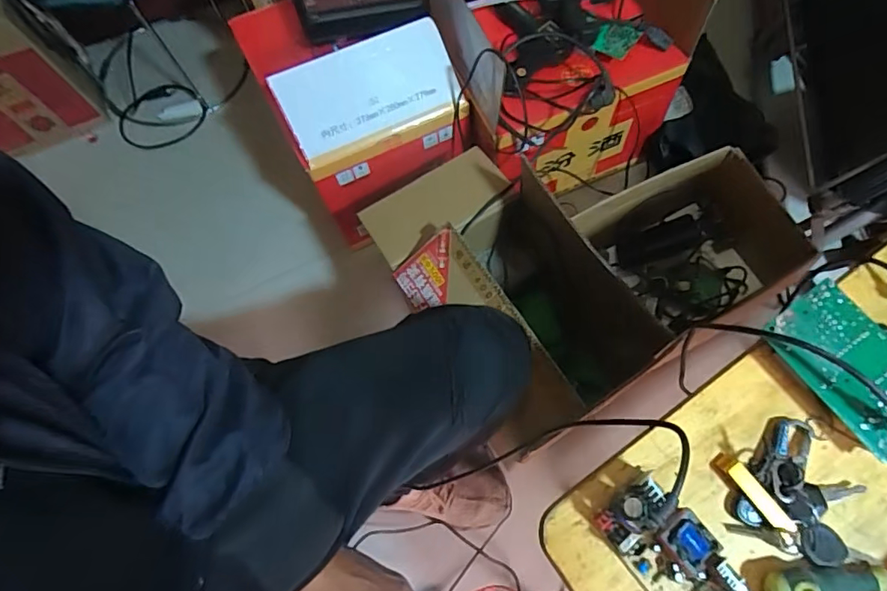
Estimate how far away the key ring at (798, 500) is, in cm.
37.1
